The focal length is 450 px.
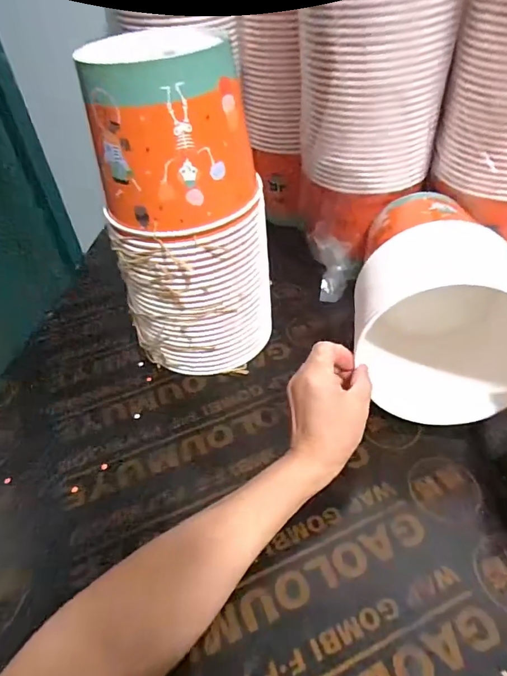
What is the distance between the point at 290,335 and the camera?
0.600 m

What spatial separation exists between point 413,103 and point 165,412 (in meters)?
0.446

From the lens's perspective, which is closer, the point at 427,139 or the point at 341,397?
the point at 341,397

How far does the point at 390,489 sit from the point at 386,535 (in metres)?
0.043

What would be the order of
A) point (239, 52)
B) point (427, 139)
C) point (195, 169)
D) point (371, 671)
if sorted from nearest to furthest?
point (371, 671) → point (195, 169) → point (427, 139) → point (239, 52)

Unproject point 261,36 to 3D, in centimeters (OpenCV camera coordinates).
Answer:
(1.1, -41.4, 61.4)

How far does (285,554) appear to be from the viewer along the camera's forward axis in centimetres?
38.2

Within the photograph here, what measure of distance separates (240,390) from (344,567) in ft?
0.707

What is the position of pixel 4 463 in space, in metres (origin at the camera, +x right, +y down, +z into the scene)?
(-0.255, 0.128, 0.460)

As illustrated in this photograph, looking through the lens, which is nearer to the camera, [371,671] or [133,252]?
[371,671]

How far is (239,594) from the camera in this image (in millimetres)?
364

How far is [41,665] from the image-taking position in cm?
26.8

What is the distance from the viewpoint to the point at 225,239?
1.415ft

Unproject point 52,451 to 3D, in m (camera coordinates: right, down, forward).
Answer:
(-0.214, 0.120, 0.476)

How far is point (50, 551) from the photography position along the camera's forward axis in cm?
41.2

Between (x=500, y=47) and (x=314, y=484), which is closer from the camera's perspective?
(x=314, y=484)

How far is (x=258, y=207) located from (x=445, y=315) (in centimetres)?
26.3

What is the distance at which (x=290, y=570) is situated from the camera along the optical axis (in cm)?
37.4

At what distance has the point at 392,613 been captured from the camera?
1.143ft

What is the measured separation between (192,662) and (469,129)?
59.1 centimetres

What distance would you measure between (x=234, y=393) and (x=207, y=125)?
0.927ft

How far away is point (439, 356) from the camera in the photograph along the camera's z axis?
22.71 inches

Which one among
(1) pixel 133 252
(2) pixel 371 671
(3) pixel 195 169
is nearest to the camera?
(2) pixel 371 671
